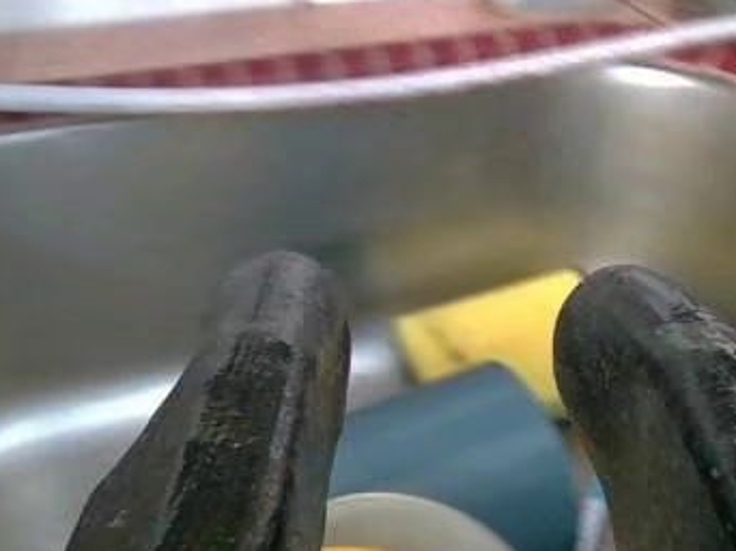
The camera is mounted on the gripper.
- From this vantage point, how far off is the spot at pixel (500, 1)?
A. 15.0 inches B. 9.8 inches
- A. 15.0 inches
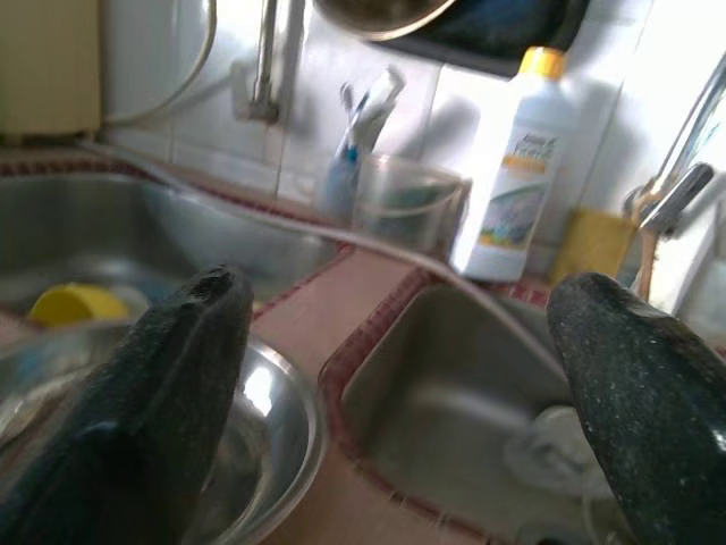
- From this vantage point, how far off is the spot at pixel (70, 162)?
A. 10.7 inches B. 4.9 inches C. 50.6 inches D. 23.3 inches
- D. 23.3 inches
